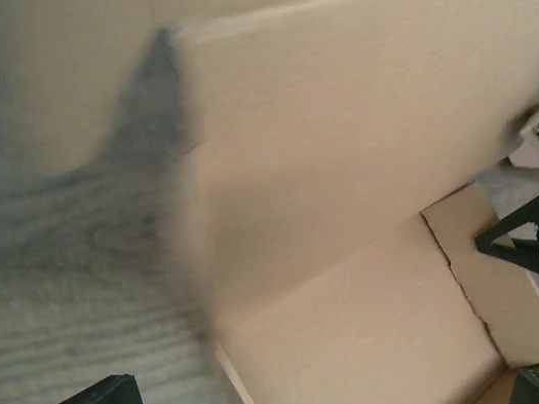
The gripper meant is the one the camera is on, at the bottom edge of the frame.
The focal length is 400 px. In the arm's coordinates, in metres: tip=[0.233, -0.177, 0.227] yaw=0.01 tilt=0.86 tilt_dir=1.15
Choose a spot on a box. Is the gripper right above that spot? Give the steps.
Box: at (373, 339)
Spot straight below the gripper: (193, 390)
Error right in the image: about 0.148 m
Error up in the image: about 0.040 m
Image right, in the arm's axes = (cos(yaw), sin(yaw)) = (cos(0.01), sin(0.01)) = (1.000, 0.010)
Image up, in the arm's axes = (-sin(yaw), cos(yaw)) = (-0.010, 1.000)
Move = error right * image right + error up * image up = 0.148 * (1.000, 0.010) + 0.040 * (-0.010, 1.000) = (0.148, 0.041) m
Goal = tip + move = (0.233, -0.177) + (0.148, 0.041) = (0.381, -0.136) m
Distance to move = sqrt(0.148^2 + 0.041^2) = 0.154 m
Lined up (within 0.02 m)? 0.154 >= 0.02, so no
